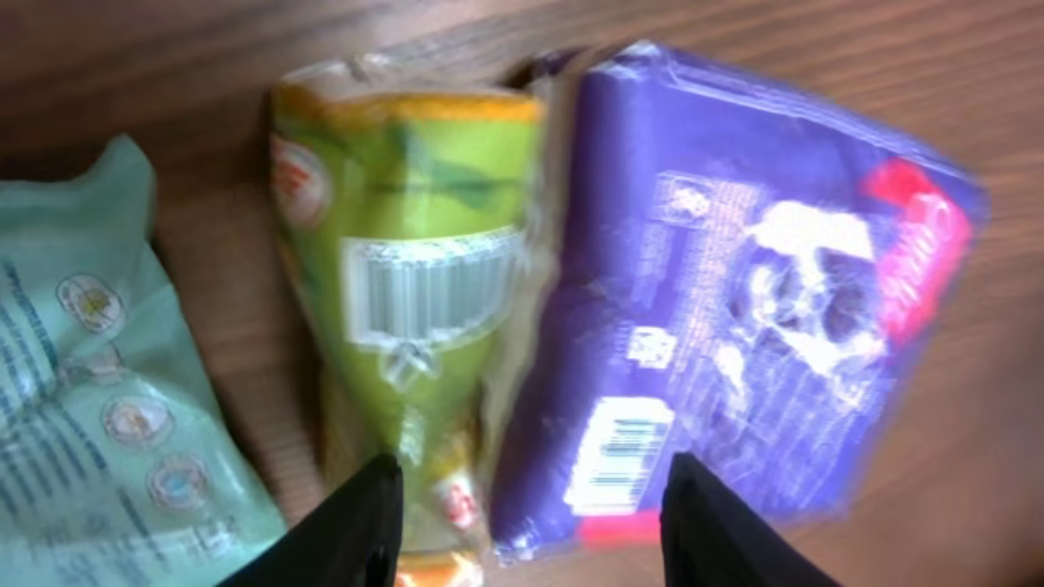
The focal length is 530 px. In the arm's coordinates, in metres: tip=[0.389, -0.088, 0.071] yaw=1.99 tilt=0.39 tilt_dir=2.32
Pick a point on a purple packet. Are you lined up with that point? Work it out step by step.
Purple packet: pixel (774, 225)
Spot straight below the gripper: (474, 404)
Gap right in the picture ≈ 0.069 m
Gap up in the picture ≈ 0.039 m
Picture right, in the arm's axes = (cos(yaw), sin(yaw)) = (cos(1.99), sin(1.99)) = (-0.407, 0.913)
Picture up, in the arm's axes = (-sin(yaw), cos(yaw)) = (-0.913, -0.407)
Move = gap right * picture right + gap up * picture up = 0.069 * (-0.407, 0.913) + 0.039 * (-0.913, -0.407) = (-0.064, 0.047) m
Target = tip + move = (0.389, -0.088) + (-0.064, 0.047) = (0.325, -0.041) m
Length of the move = sqrt((-0.064)^2 + 0.047^2) = 0.079 m
Lined up (within 0.02 m)? 0.079 >= 0.02, so no
